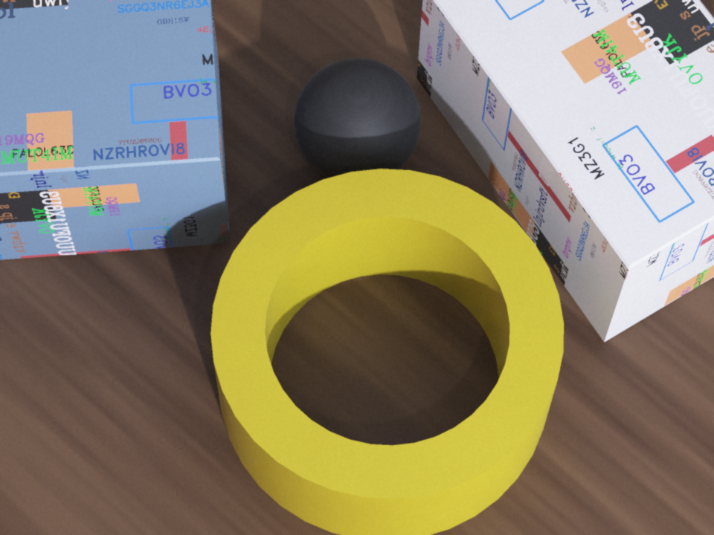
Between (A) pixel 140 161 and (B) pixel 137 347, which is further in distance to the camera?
(B) pixel 137 347

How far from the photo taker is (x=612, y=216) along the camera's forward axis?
0.65 metres

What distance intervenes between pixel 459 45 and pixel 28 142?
0.463 ft

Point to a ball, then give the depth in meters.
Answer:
[357,118], 0.688 meters

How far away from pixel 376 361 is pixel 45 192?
123 mm

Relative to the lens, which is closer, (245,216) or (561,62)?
(561,62)

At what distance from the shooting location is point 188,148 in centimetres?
65.5

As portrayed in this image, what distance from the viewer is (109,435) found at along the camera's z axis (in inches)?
27.10

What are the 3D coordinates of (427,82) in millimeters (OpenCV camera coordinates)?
(24, -64, 730)

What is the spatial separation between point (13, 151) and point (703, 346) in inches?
9.30

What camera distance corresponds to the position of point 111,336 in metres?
0.70

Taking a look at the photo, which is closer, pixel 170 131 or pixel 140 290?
pixel 170 131

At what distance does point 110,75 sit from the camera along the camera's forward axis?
0.66m

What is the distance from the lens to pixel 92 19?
0.67m

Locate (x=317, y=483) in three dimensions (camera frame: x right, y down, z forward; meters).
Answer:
(-0.012, 0.065, 0.633)

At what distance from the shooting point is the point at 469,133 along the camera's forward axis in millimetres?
717

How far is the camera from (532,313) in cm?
65.5

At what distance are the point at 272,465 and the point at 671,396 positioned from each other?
0.14 m
